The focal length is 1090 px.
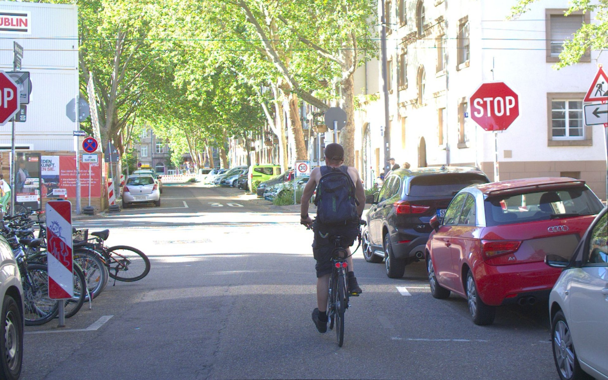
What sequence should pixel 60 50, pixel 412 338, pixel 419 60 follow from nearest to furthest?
pixel 412 338 < pixel 60 50 < pixel 419 60

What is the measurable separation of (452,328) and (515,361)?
1999mm

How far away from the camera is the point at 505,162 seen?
135ft

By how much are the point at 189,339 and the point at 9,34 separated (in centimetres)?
3835

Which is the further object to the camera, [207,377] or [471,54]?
[471,54]

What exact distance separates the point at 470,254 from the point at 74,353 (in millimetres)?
4280

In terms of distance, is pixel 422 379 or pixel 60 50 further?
pixel 60 50

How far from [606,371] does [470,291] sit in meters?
4.84

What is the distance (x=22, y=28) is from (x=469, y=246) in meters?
37.9

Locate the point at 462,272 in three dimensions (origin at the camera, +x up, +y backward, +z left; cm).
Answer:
(-94, -1189, -176)

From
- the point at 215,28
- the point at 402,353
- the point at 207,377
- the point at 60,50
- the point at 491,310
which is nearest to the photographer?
the point at 207,377

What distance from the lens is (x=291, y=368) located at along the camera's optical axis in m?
8.48

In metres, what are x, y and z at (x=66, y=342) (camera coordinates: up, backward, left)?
(-1.49, -10.44, 2.26)

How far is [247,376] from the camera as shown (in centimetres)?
806

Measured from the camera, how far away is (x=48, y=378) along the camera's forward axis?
834cm

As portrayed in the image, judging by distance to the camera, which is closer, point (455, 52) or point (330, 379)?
point (330, 379)

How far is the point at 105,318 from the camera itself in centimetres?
1184

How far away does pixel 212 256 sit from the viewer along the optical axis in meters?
20.3

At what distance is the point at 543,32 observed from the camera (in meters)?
41.4

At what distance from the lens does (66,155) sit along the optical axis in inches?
1774

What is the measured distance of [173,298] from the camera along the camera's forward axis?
13.6 m

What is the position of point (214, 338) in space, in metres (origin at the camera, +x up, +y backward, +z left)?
(-1.39, -9.90, 0.80)

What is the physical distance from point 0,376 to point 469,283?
5.44 m
